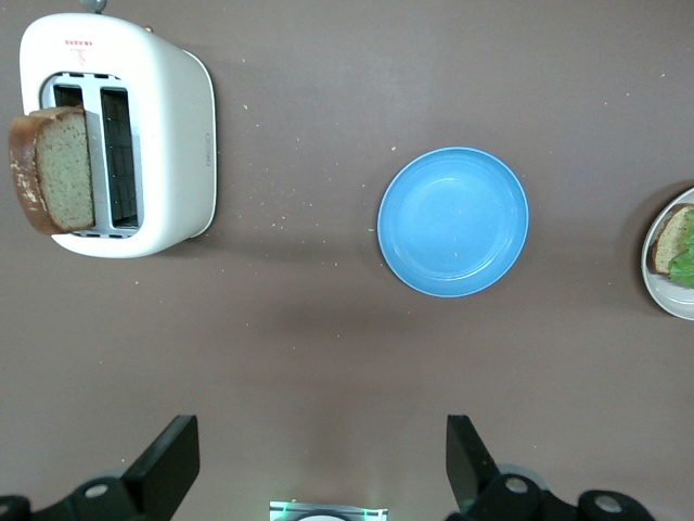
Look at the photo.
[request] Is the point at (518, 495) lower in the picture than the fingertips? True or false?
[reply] true
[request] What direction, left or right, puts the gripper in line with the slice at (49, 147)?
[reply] left
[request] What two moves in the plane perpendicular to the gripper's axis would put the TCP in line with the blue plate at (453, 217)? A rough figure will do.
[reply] right 15 centimeters; up 9 centimeters
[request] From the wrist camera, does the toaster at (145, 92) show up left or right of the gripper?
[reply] left
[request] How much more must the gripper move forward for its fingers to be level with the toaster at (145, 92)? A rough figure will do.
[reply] 23 centimeters
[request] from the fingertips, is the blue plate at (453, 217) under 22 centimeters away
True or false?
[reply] false
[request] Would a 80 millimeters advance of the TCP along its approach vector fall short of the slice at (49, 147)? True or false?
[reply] true
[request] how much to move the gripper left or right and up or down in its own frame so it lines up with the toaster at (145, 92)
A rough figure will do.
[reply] left 18 centimeters; up 20 centimeters
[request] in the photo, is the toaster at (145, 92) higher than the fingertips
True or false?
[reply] true
